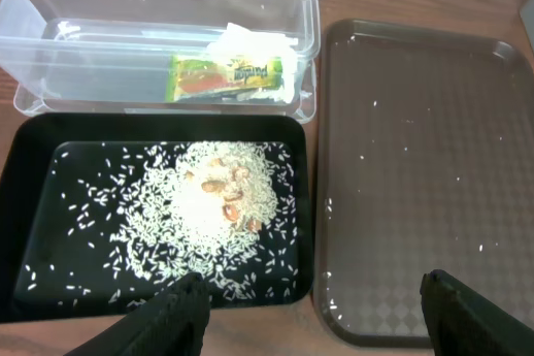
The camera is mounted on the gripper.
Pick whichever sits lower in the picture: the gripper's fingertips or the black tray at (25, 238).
the gripper's fingertips
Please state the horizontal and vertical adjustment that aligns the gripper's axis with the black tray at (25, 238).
left 26.1 centimetres, down 11.6 centimetres
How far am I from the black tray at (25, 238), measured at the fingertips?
33.3 centimetres
